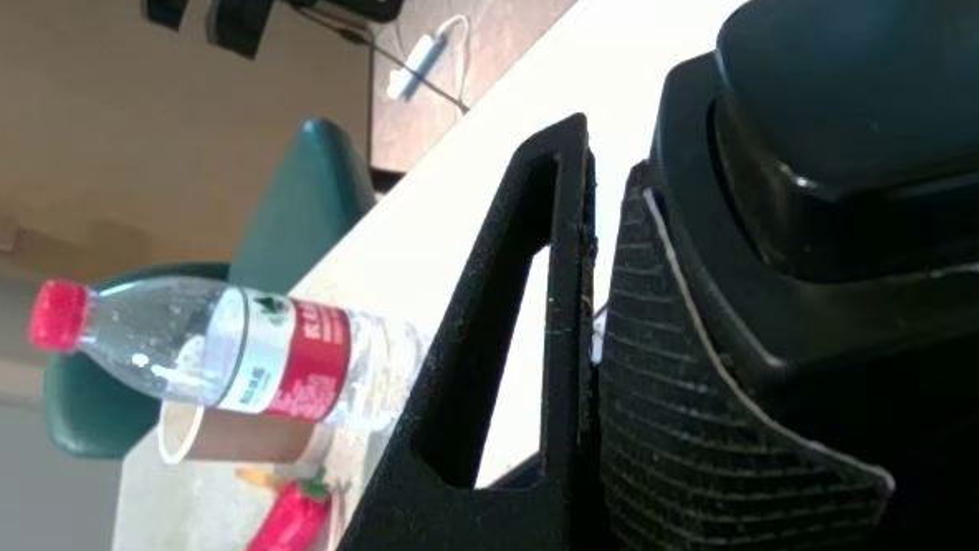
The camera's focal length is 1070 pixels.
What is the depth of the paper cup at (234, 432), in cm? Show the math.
True span ≈ 10.2 cm
Edges: (159, 432), (315, 432)
Span in the image = 315 − 159 = 156 px
Distance from the camera = focal length × true span / span in the image = 1070 × 10.2 / 156 = 70.0 cm
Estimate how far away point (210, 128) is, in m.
2.67
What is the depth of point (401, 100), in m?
2.83
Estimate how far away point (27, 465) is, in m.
1.97
